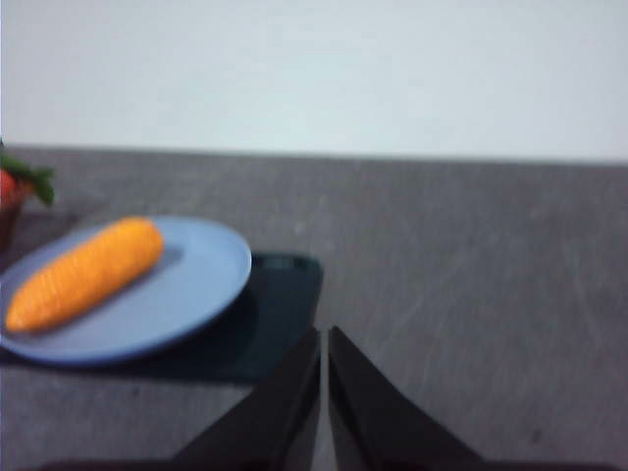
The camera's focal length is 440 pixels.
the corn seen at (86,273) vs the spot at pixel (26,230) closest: The corn seen at (86,273)
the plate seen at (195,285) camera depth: 0.386 meters
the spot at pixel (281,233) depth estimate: 0.489 meters
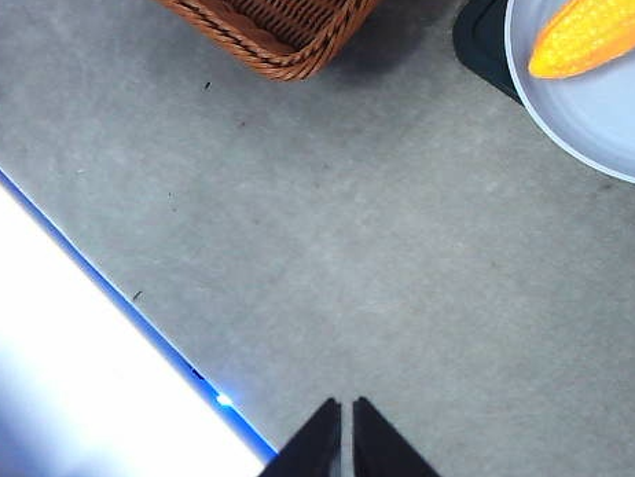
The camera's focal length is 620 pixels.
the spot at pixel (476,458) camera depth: 0.348 meters
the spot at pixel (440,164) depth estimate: 0.391 meters
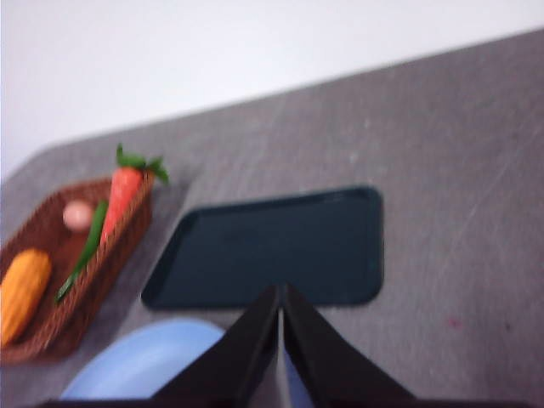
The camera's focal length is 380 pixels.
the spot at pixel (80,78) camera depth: 0.815 meters
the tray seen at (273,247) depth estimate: 0.428 meters
